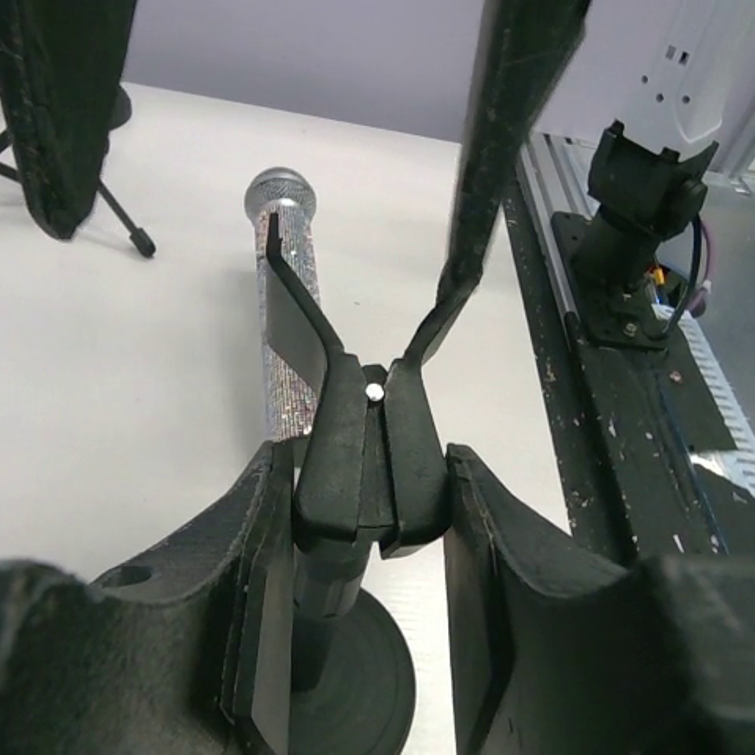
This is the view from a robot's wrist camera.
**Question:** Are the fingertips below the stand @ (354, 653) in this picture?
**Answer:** No.

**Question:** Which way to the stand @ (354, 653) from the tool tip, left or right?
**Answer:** Left, judging by the image.

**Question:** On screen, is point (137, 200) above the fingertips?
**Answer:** Yes.

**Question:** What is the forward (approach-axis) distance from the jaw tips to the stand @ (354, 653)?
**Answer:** The stand @ (354, 653) is 8 millimeters ahead.

